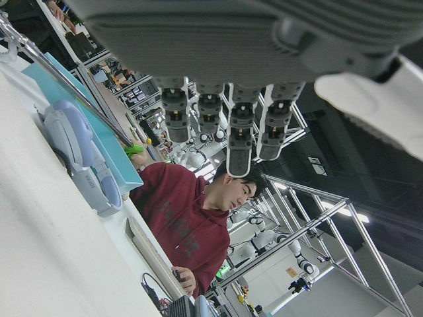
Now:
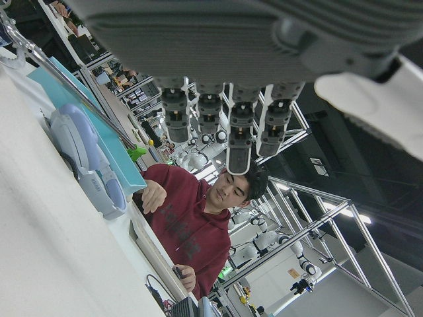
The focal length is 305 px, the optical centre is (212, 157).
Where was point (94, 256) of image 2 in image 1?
[87, 253]
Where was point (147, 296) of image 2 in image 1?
[143, 295]
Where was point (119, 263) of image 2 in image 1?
[113, 260]
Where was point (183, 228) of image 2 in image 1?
[180, 227]
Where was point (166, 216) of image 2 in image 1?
[164, 214]
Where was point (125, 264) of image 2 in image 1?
[119, 262]
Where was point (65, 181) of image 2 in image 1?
[58, 177]
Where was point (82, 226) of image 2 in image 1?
[74, 222]
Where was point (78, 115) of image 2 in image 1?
[72, 111]
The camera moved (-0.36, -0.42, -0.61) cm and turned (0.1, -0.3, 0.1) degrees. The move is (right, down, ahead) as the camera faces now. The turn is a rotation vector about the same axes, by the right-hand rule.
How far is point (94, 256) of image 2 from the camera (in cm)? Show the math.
Same point in image 1: (87, 253)
Lens distortion: small
Without the rotation = (87, 253) rotated by (-0.1, 0.3, -0.1) degrees = (89, 254)
Shift in x = 89 - 94 = -5 px, too small to triangulate
Estimated depth ≈ 33.0 cm
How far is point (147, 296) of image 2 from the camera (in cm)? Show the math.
Same point in image 1: (143, 295)
Lens distortion: small
Without the rotation = (143, 295) rotated by (-0.1, 0.3, -0.1) degrees = (145, 296)
Shift in x = 145 - 147 = -2 px, too small to triangulate
Estimated depth ≈ 41.0 cm
